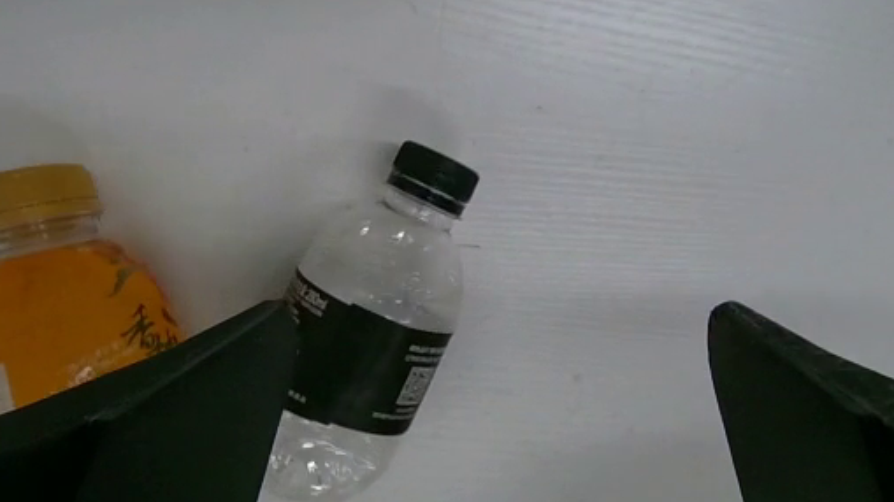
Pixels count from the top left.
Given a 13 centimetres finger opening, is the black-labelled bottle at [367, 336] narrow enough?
Yes

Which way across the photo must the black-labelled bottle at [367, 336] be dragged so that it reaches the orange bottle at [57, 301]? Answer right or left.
Left

